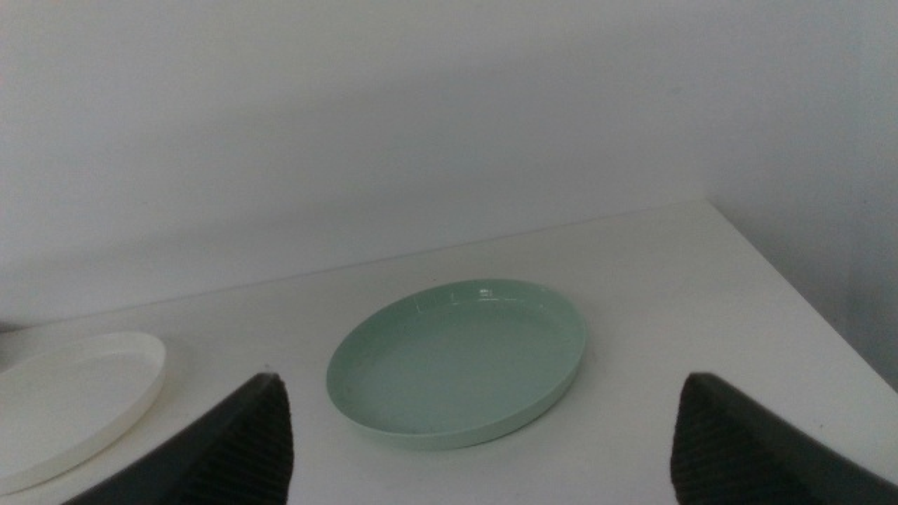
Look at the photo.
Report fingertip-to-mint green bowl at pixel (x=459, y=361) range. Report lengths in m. About 0.34 metres straight-line.
